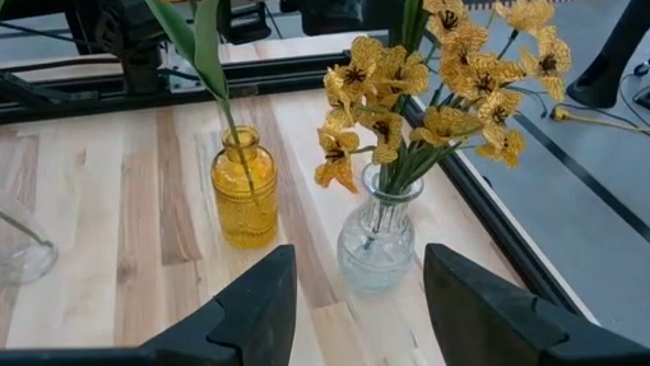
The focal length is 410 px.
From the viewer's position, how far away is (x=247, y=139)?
0.382m

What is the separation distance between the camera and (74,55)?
2.421 feet

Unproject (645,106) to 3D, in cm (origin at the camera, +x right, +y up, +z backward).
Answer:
(195.9, 46.7, -252.1)

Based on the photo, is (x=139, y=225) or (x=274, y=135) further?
(x=274, y=135)

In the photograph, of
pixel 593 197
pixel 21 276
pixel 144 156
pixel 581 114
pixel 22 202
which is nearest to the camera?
pixel 21 276

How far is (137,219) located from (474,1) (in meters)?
3.717

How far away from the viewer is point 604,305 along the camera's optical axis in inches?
57.69

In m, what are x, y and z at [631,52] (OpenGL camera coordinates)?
(1.701, 0.721, -2.296)

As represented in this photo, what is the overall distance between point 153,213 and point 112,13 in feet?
0.865

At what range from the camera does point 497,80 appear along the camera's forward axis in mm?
202

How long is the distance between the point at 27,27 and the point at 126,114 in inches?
15.64

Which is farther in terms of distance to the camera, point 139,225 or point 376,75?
point 139,225

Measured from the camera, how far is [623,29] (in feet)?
7.325

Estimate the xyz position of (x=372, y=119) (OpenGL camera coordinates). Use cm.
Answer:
(2.6, 3.5, -22.9)

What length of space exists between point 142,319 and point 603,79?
9.306ft

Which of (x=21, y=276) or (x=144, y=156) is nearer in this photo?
(x=21, y=276)

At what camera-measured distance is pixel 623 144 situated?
221.1 cm

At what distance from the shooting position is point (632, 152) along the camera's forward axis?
7.103ft

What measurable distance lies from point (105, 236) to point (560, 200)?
1.934 m

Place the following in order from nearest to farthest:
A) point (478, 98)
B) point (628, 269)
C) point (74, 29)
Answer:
point (478, 98)
point (74, 29)
point (628, 269)

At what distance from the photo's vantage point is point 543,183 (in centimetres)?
195.2

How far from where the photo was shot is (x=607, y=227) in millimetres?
1751

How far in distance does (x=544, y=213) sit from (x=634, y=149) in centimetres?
83.8
